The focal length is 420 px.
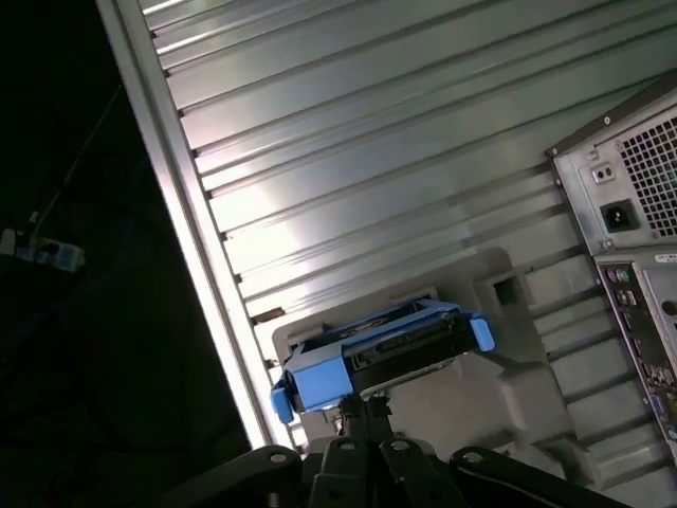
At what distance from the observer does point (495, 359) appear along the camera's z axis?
0.866 ft

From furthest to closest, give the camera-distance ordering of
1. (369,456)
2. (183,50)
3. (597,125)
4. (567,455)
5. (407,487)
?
(183,50) > (567,455) > (597,125) > (369,456) > (407,487)

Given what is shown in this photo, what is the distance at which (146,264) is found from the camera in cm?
118.2

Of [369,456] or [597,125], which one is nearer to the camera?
[369,456]

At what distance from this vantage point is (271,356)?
0.37 metres

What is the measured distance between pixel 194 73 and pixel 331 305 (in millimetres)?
243

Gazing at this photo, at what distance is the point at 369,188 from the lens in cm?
37.2

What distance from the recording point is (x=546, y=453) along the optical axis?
335 mm

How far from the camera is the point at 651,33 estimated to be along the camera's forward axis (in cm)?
37.7

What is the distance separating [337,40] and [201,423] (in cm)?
109.2

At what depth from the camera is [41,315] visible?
1.07 m

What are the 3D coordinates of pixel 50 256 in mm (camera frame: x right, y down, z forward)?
(-800, -7, 1150)

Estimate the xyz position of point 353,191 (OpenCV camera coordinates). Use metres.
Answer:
(0.014, -0.061, 0.372)

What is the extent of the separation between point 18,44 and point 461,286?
1.49 m

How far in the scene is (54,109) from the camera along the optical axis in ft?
3.95

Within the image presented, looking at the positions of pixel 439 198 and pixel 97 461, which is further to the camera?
pixel 97 461

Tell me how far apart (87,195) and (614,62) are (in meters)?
1.27

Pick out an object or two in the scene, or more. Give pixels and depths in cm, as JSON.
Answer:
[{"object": "ribbed table", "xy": [370, 159], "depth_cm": 37.3}]
